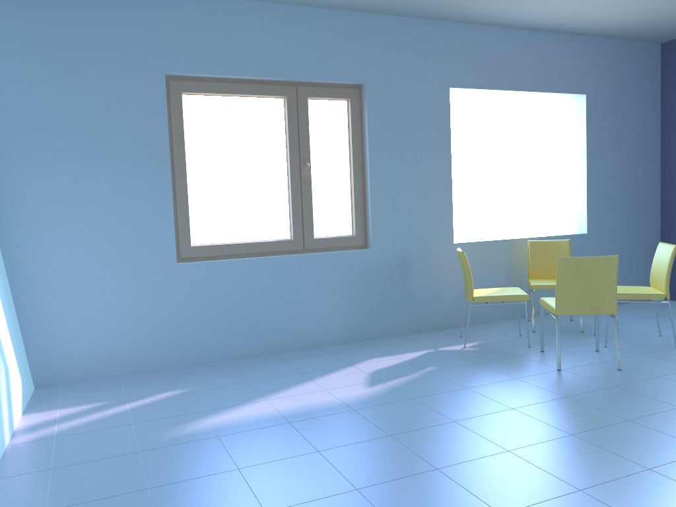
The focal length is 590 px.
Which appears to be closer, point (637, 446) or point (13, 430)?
point (637, 446)

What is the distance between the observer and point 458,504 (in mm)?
2043

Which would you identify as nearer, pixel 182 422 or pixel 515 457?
pixel 515 457

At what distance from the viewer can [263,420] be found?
294 cm

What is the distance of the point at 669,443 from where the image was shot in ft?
8.11

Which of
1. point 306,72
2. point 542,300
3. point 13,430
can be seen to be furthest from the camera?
point 306,72

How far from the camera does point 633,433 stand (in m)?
2.59

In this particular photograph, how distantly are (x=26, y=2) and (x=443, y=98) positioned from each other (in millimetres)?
2989

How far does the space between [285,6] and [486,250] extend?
252 centimetres

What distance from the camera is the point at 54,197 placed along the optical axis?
363cm

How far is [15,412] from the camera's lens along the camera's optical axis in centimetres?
300

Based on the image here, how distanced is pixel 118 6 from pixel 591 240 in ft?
14.4

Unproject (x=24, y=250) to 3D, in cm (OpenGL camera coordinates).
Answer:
(-192, 2, -358)

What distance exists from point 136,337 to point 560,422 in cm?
264

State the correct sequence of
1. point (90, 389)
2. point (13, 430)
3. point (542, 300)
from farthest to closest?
point (542, 300) > point (90, 389) > point (13, 430)

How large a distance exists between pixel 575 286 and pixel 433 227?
1.44m

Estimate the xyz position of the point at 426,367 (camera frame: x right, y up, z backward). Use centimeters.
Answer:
(57, -73, -377)

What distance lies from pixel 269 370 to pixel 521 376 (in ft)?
5.21

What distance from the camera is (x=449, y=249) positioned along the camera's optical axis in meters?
4.83

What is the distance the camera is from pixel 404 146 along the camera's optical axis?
181 inches

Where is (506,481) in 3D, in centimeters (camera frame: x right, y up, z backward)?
(63, -86, -219)

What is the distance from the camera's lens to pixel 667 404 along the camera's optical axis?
2.93m

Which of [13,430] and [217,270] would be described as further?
[217,270]
